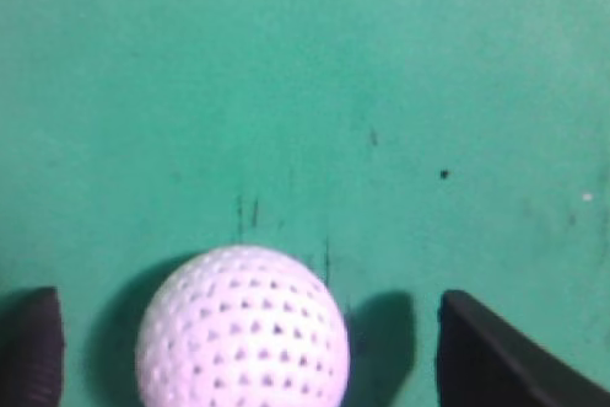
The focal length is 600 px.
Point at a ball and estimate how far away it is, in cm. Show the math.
Position in the image: (243, 343)
Edges: (136, 357), (347, 357)
Apparent span = 347 - 136 = 211 px
Real span ≈ 4.3 cm
Distance from the camera = focal length * real span / apparent span = 600 * 4.3 / 211 = 12.2 cm
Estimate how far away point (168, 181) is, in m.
0.134
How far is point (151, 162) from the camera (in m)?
0.134
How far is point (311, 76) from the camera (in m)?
0.130
